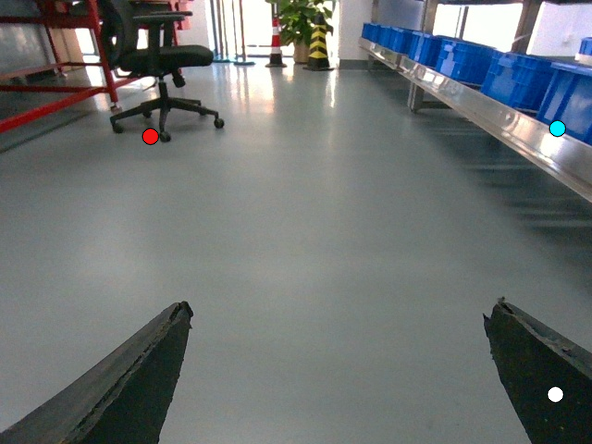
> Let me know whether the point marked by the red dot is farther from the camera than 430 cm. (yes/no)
no
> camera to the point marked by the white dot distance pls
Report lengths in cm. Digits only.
7.5
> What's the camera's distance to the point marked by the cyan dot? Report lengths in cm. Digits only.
101.1
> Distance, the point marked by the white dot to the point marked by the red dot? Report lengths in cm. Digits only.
232.1
